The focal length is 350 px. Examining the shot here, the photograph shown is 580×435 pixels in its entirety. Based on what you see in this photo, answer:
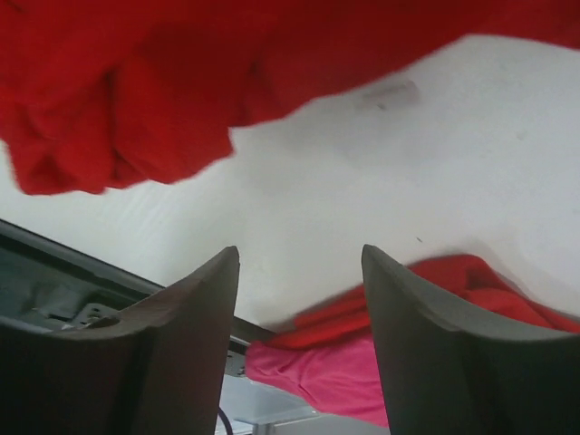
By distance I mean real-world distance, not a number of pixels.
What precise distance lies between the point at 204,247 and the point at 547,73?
21.4 cm

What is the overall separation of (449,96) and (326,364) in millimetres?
221

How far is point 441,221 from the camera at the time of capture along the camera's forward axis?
0.209 metres

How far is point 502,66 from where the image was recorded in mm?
141

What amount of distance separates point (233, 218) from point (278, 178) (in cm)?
4.6

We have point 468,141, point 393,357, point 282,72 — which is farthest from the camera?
point 468,141

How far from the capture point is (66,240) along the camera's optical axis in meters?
0.246

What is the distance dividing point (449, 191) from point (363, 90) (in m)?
0.078

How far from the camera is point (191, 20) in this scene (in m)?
0.110

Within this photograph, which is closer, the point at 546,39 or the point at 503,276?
the point at 546,39

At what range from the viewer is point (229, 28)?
114 mm

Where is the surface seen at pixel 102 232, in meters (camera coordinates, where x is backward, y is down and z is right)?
(-0.237, -0.001, -0.137)

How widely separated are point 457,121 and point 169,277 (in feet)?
0.754

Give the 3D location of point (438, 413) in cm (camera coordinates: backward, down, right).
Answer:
(-7.2, 3.7, 2.9)

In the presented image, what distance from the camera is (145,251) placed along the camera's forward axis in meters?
0.252

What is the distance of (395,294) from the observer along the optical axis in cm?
9.8

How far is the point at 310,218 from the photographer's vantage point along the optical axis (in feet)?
0.709

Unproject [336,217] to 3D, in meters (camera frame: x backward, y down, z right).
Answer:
(-0.214, -0.009, 0.023)

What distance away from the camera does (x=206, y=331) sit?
3.75 inches

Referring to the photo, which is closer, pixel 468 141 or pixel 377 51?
pixel 377 51

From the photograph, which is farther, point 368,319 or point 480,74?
point 368,319

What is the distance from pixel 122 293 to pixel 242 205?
16.1cm

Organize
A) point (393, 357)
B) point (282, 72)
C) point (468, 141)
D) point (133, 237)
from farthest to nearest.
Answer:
point (133, 237)
point (468, 141)
point (282, 72)
point (393, 357)
